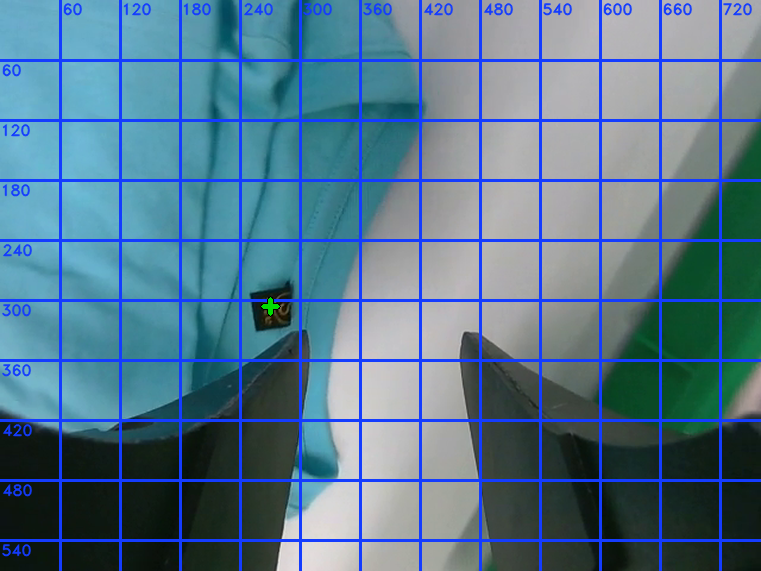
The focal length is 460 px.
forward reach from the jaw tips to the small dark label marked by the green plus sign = 3 cm
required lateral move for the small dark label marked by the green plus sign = left
